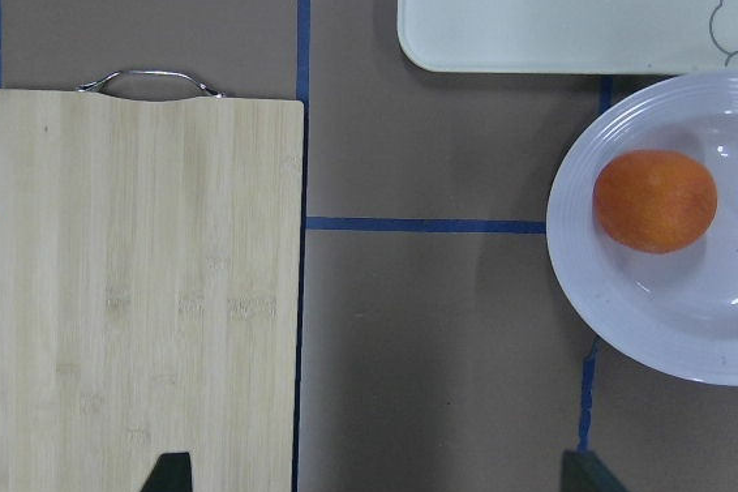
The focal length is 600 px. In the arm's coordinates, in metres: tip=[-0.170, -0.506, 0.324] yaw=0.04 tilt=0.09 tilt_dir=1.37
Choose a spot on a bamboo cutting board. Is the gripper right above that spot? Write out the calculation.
Bamboo cutting board: at (145, 218)
Where the gripper would land: (335, 310)
Offset right in the picture ≈ -0.145 m
Offset up in the picture ≈ 0.077 m
Picture right, in the arm's axes = (cos(yaw), sin(yaw)) = (cos(0.04), sin(0.04)) = (0.999, 0.040)
Picture up, in the arm's axes = (-sin(yaw), cos(yaw)) = (-0.040, 0.999)
Move = offset right · picture right + offset up · picture up = -0.145 · (0.999, 0.040) + 0.077 · (-0.040, 0.999) = (-0.148, 0.071) m
Goal = tip + move = (-0.170, -0.506) + (-0.148, 0.071) = (-0.318, -0.435) m
Distance to move = √((-0.148)² + 0.071²) = 0.164 m
Lined up (within 0.02 m)? 0.164 ≥ 0.02, so no
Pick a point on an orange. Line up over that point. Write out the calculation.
Orange: at (655, 196)
Where the gripper would land: (335, 310)
Offset right in the picture ≈ 0.228 m
Offset up in the picture ≈ 0.083 m
Picture right, in the arm's axes = (cos(yaw), sin(yaw)) = (cos(0.04), sin(0.04)) = (0.999, 0.040)
Picture up, in the arm's axes = (-sin(yaw), cos(yaw)) = (-0.040, 0.999)
Move = offset right · picture right + offset up · picture up = 0.228 · (0.999, 0.040) + 0.083 · (-0.040, 0.999) = (0.224, 0.092) m
Goal = tip + move = (-0.170, -0.506) + (0.224, 0.092) = (0.054, -0.414) m
Distance to move = √(0.224² + 0.092²) = 0.242 m
Lined up before the move (within 0.02 m)? 0.242 ≥ 0.02, so no
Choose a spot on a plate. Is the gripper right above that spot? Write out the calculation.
Plate: at (664, 309)
Where the gripper would land: (335, 310)
Offset right in the picture ≈ 0.266 m
Offset up in the picture ≈ -0.007 m
Picture right, in the arm's axes = (cos(yaw), sin(yaw)) = (cos(0.04), sin(0.04)) = (0.999, 0.040)
Picture up, in the arm's axes = (-sin(yaw), cos(yaw)) = (-0.040, 0.999)
Move = offset right · picture right + offset up · picture up = 0.266 · (0.999, 0.040) + (-0.007) · (-0.040, 0.999) = (0.266, 0.004) m
Goal = tip + move = (-0.170, -0.506) + (0.266, 0.004) = (0.096, -0.502) m
Distance to move = √(0.266² + 0.004²) = 0.266 m
Lined up (within 0.02 m)? 0.266 ≥ 0.02, so no
